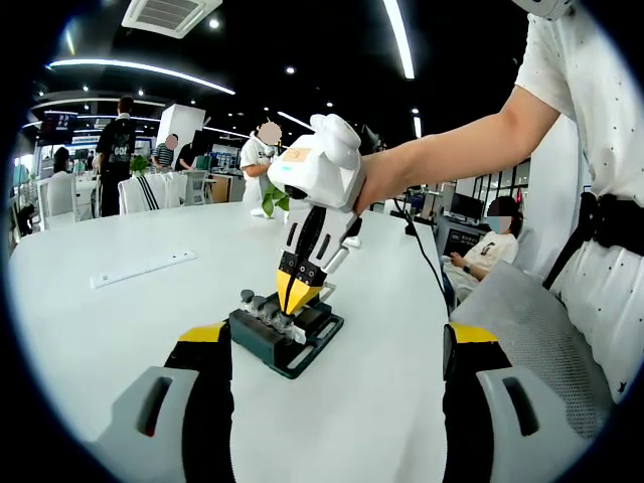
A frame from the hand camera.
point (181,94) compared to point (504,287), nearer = point (504,287)
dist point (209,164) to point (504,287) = 376 cm
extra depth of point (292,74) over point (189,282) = 240 cm
